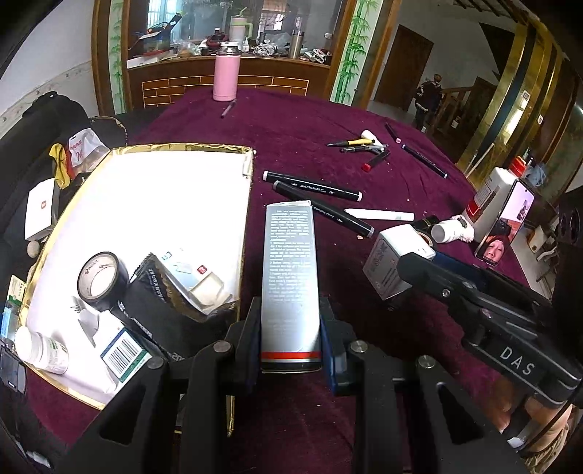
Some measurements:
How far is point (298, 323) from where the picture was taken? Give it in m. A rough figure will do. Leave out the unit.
0.10

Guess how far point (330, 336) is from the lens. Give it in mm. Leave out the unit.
85

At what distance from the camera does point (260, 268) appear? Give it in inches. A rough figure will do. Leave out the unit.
9

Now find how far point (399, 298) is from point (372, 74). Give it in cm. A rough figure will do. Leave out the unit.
135

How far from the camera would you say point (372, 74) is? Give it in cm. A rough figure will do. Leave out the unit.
97

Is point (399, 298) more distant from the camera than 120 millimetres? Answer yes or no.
yes

